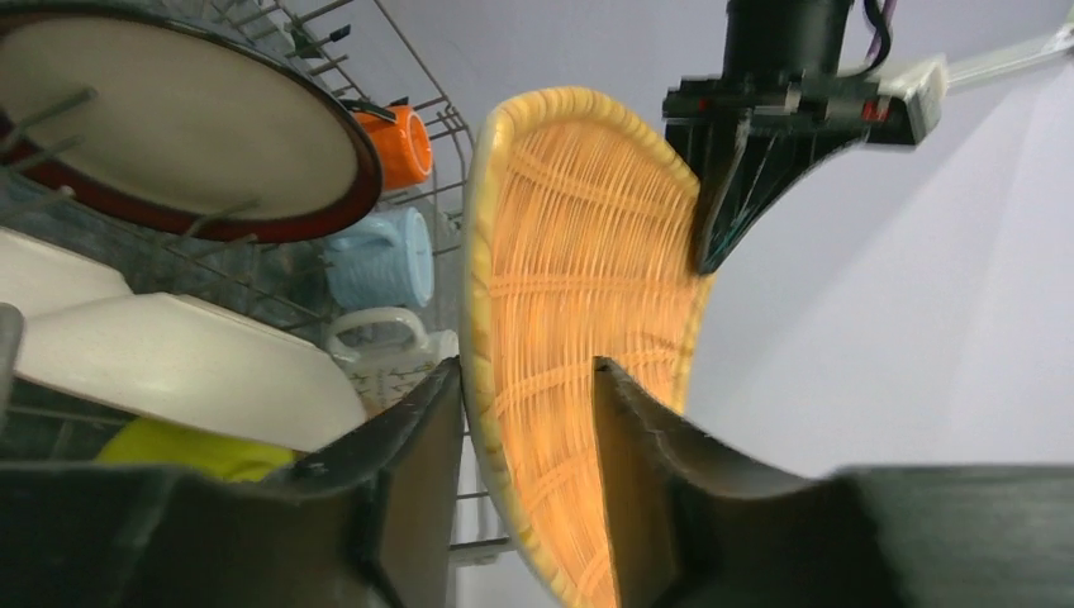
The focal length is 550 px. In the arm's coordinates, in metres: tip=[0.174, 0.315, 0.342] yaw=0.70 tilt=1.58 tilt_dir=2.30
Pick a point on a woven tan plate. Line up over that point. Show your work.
Woven tan plate: at (587, 290)
Where the gripper would land: (206, 436)
Error right in the image ≈ 0.047 m
Error up in the image ≈ 0.066 m
Image right, in the arm's axes = (cos(yaw), sin(yaw)) = (cos(0.70), sin(0.70)) = (0.765, 0.644)
Image up, in the arm's axes = (-sin(yaw), cos(yaw)) = (-0.644, 0.765)
Move = error right × image right + error up × image up = 0.047 × (0.765, 0.644) + 0.066 × (-0.644, 0.765) = (-0.007, 0.081) m
New position = tip + move = (0.174, 0.315) + (-0.007, 0.081) = (0.167, 0.396) m
Distance to move = √((-0.007)² + 0.081²) = 0.081 m
Already lined up (within 0.02 m)? 0.081 ≥ 0.02, so no
